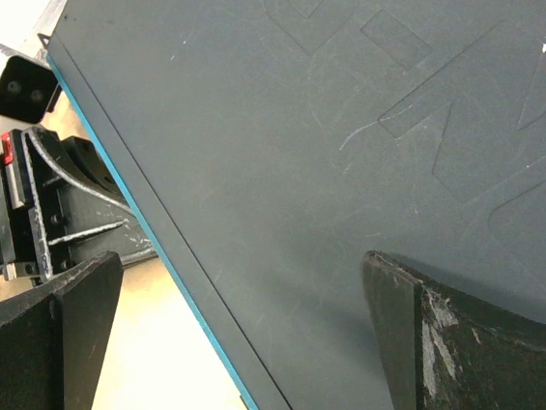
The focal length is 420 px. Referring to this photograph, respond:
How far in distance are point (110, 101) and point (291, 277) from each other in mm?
164

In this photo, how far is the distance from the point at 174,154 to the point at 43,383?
0.151m

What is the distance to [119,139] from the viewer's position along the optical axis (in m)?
0.249

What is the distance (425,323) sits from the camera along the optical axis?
0.101 m

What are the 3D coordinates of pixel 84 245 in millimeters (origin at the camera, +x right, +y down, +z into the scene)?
(-118, 25, 253)

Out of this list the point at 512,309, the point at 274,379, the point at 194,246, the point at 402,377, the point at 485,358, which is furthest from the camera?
the point at 194,246

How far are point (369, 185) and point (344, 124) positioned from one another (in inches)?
1.07

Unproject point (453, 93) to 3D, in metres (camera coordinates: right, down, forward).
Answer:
(0.062, -0.039, 0.150)

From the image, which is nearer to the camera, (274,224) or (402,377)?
(402,377)

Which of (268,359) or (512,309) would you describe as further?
(268,359)

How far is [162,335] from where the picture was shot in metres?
0.275

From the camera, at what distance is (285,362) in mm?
178

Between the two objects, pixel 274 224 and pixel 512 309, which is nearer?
pixel 512 309

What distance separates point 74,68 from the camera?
28.0cm

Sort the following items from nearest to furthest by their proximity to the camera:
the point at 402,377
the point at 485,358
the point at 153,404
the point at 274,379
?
the point at 485,358 < the point at 402,377 < the point at 274,379 < the point at 153,404

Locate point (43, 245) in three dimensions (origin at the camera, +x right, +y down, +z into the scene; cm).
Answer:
(-13.6, 2.4, 23.9)

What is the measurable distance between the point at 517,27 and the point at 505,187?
51 mm

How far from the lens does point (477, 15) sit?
14.6cm

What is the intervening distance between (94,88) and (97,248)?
0.104 metres

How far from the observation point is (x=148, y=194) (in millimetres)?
233

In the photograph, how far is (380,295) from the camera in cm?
13.4

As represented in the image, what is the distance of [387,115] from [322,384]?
10.9 cm

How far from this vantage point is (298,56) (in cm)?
18.5
